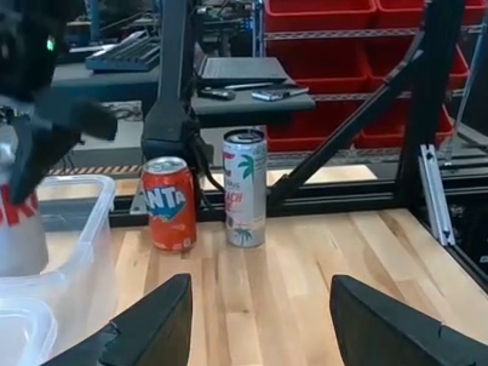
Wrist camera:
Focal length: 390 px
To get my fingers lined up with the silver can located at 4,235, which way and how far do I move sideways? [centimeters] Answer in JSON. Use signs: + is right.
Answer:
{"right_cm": -19.9}
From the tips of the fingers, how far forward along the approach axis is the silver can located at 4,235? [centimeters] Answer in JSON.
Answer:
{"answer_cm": 20.7}
